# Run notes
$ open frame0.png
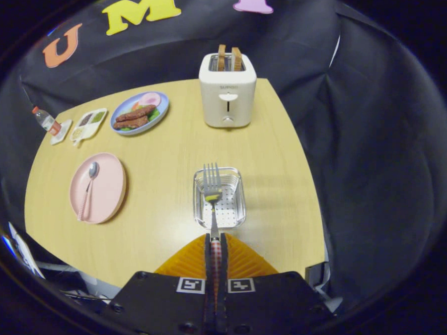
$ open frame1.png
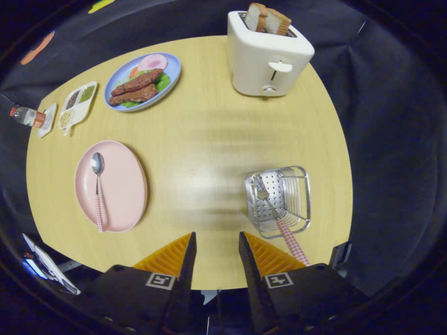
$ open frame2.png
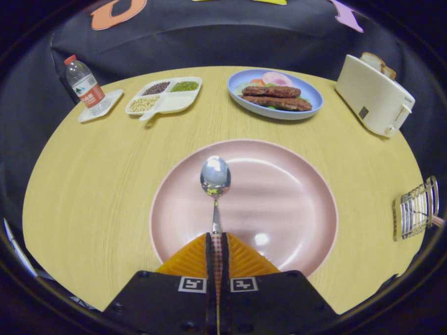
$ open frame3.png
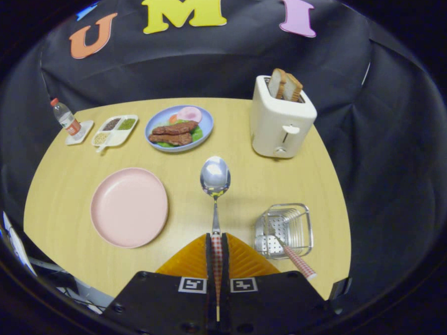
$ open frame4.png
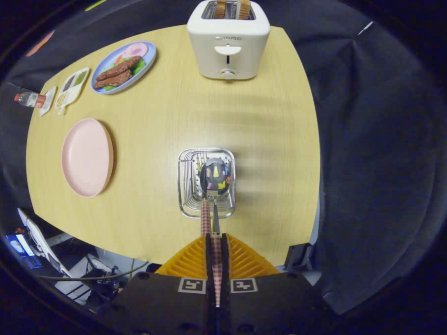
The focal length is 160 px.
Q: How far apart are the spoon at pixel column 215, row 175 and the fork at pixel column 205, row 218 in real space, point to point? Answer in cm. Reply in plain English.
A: ~5.9 centimeters
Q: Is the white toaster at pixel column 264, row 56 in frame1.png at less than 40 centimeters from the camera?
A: Yep.
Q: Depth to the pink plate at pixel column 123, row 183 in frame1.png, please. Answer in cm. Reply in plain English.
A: Around 28.2 centimeters.
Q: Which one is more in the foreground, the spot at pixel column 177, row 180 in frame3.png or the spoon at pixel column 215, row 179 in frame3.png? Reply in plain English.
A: The spoon at pixel column 215, row 179 in frame3.png is closer to the camera.
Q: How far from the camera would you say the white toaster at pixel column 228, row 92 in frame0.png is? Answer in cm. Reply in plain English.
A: That's 29.8 centimeters.
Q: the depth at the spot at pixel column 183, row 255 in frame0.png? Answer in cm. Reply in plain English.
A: It's 9.7 centimeters away.
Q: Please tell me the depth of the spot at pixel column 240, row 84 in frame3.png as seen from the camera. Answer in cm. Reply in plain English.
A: It's 61.2 centimeters away.
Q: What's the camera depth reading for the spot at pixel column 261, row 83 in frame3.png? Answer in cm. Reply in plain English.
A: The spot at pixel column 261, row 83 in frame3.png sits about 34.3 centimeters away.
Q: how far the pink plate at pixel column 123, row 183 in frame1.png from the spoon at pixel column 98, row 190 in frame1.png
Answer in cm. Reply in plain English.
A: Somewhere around 8.2 centimeters.
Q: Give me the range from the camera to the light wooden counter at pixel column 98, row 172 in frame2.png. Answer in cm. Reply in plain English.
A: Approximately 20.8 centimeters.
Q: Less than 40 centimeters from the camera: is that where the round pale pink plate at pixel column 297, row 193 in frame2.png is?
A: Yep.
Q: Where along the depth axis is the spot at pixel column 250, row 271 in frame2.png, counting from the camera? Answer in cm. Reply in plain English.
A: Roughly 7.9 centimeters from the viewpoint.
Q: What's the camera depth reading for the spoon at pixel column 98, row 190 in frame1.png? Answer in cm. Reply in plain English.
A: 27.7 centimeters or so.
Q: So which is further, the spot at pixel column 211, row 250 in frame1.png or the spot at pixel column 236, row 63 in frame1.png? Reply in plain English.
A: The spot at pixel column 211, row 250 in frame1.png sits farther back.
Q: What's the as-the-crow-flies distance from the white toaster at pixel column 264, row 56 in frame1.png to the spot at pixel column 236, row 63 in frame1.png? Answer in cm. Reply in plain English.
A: I get 5.9 centimeters.
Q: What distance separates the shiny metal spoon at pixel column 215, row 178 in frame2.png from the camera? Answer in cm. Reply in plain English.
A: About 18.4 centimeters from the camera.
